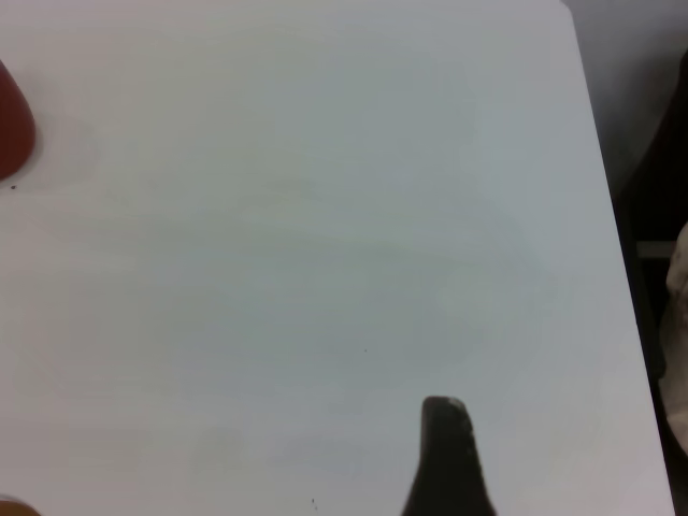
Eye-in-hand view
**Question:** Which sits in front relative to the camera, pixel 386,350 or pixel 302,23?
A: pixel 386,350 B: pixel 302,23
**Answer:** A

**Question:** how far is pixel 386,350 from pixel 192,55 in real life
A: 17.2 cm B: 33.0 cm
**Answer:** B

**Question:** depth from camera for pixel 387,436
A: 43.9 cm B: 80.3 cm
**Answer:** A

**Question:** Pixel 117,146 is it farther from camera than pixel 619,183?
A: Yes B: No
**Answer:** B

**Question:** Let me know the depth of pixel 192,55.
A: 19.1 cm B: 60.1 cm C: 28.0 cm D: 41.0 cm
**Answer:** B

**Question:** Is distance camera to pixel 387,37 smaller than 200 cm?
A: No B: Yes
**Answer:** B

